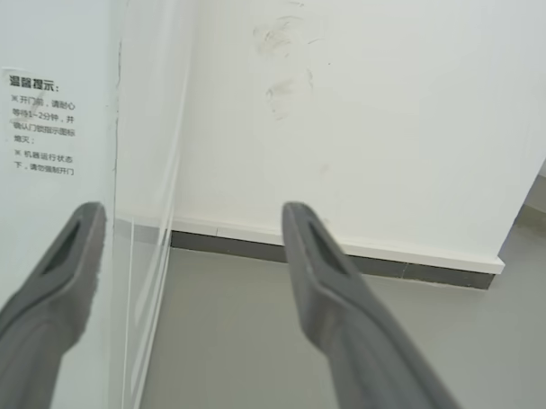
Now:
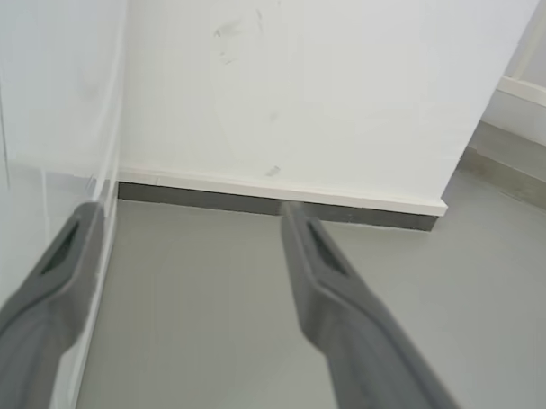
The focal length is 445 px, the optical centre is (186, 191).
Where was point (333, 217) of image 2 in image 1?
[384, 272]
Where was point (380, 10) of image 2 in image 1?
[430, 71]
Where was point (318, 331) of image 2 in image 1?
on the gripper
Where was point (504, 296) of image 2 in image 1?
out of view
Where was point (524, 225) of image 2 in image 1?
out of view
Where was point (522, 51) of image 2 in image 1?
out of view
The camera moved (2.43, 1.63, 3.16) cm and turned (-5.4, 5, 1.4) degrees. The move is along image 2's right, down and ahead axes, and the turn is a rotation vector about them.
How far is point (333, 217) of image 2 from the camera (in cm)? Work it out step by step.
Same point in image 1: (384, 272)
Lens distortion: small
With the camera's turn undone = (384, 272) rotated by (5.4, -5, -1.4) degrees = (338, 223)
Disparity in y = 223 - 217 = 6 px, too small to triangulate
Estimated depth ≈ 95.9 cm
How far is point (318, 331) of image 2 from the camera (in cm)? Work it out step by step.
Same point in image 1: it moves with the camera, so can't triangulate
Estimated depth ≈ 8.9 cm
